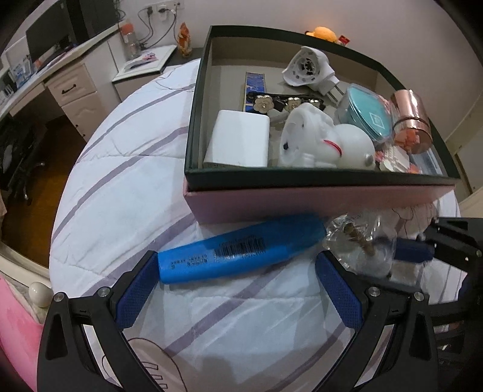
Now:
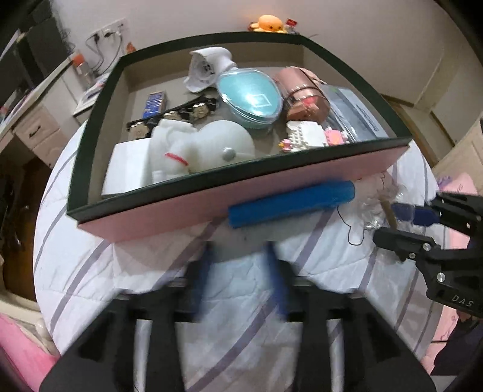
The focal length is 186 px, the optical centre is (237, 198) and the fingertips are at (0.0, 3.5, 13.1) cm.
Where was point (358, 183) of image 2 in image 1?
[416, 208]
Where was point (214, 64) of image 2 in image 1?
[320, 67]
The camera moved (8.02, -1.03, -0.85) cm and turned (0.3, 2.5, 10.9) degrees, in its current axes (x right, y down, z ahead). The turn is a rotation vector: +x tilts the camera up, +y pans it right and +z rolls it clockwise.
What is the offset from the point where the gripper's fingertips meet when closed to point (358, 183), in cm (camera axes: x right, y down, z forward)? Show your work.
Match in image 1: (416, 208)
Lens distortion: too large to triangulate
Estimated depth ≈ 14.8 cm
Right of the camera ≈ 11.4 cm
Down from the camera ≈ -1.4 cm
Offset = (right, down, depth) − fingertips = (11.4, -1.4, 14.8) − (0.0, 3.5, 13.1) = (11.4, -4.9, 1.7) cm
Between the fingers? no
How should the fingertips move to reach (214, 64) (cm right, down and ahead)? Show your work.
Match in image 1: (320, 67)
Lens distortion: too large to triangulate
Estimated depth ≈ 15.9 cm
Right of the camera ≈ -2.4 cm
Down from the camera ≈ -14.2 cm
Offset = (right, down, depth) − fingertips = (-2.4, -14.2, 15.9) − (0.0, 3.5, 13.1) = (-2.4, -17.7, 2.8) cm
Between the fingers? no
